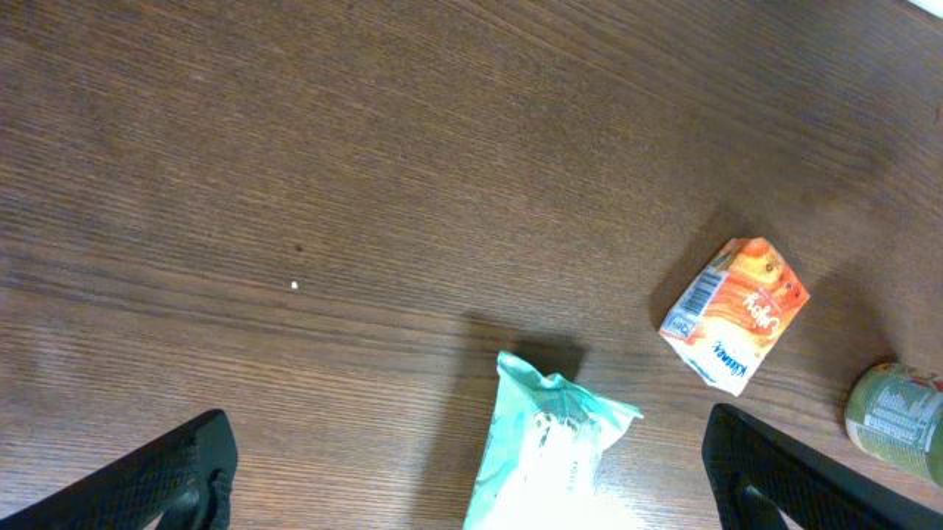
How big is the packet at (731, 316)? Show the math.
True size ≈ 8.0 cm
Edge pixels: (692, 368), (779, 255)
Apparent size = sqrt((779 - 692)^2 + (368 - 255)^2) = 143 px
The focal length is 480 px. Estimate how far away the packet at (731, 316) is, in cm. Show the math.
Distance = focal length * true size / apparent size = 480 * 8.0 / 143 = 26.9 cm
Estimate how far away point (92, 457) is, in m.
0.199
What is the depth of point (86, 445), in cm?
19.8
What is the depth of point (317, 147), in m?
0.208
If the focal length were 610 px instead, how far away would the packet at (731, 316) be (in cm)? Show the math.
Distance = focal length * true size / apparent size = 610 * 8.0 / 143 = 34.1 cm
